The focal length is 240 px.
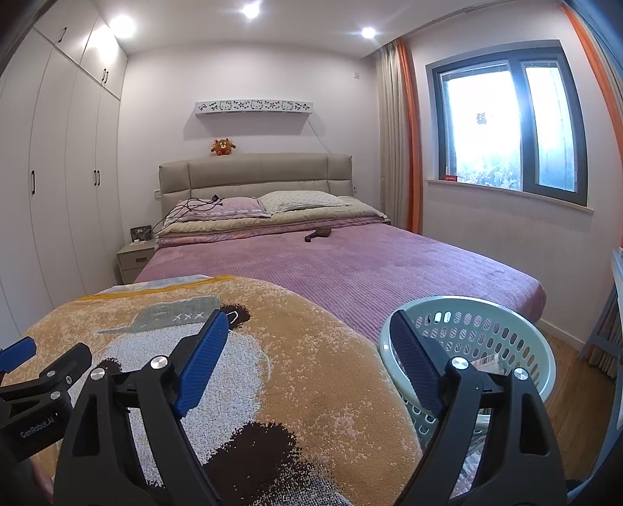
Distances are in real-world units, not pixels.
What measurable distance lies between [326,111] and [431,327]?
2.564 m

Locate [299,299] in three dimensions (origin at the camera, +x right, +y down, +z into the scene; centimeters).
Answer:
(-1.7, 6.6, 33.8)

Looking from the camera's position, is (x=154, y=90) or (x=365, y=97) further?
(x=365, y=97)

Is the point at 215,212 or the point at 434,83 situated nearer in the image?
the point at 215,212

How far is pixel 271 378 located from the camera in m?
0.201

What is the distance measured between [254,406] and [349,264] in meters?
0.886

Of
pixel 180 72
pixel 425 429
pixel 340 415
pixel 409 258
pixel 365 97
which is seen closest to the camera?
pixel 340 415

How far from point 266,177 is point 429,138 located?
163.1 cm

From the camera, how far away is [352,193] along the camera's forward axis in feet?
8.156

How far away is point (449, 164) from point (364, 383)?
239.6 centimetres

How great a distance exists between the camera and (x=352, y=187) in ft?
8.140

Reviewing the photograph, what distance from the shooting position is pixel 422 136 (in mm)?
2031

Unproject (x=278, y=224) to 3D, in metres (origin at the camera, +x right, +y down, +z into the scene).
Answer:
(-0.226, -0.192, 1.624)

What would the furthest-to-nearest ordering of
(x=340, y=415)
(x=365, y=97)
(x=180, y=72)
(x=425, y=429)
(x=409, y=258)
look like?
(x=365, y=97)
(x=180, y=72)
(x=409, y=258)
(x=425, y=429)
(x=340, y=415)

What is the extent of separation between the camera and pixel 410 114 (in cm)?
199.4

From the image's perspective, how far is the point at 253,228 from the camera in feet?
5.098

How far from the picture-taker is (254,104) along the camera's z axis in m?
1.949

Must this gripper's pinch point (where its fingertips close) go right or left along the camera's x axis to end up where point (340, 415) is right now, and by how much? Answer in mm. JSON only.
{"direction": "right", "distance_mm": 22}

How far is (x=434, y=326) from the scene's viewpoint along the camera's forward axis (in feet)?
1.204

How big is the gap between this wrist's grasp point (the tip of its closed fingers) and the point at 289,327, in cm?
15.6

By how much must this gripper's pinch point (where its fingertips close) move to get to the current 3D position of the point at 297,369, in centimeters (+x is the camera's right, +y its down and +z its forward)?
(-1.4, 7.6, 8.2)

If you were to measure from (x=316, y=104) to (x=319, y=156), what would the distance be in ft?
2.095

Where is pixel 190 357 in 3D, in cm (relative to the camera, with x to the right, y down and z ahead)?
(-4.2, 3.7, 7.1)

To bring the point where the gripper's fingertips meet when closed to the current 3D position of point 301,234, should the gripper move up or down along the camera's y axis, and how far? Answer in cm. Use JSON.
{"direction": "up", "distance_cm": 16.1}

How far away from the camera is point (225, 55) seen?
1.741 meters

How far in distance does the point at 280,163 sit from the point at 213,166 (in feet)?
2.039
